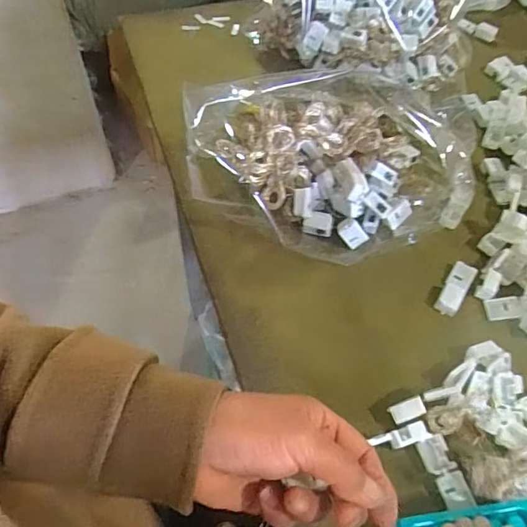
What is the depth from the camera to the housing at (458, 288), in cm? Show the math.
Edges: (467, 264), (441, 314)
Actual span across the line of sight: about 5.0 cm
Span in pixels = sqrt((467 - 441)^2 + (314 - 264)^2) = 56 px
Focal length: about 490 px
Distance from the camera = focal length * actual span / span in pixels = 490 * 5.0 / 56 = 43.8 cm
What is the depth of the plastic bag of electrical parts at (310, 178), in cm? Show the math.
Edges: (187, 167), (473, 167)
Actual span across the line of sight: about 26.7 cm
Span in pixels = 473 - 187 = 286 px
Distance from the camera = focal length * actual span / span in pixels = 490 * 26.7 / 286 = 45.7 cm
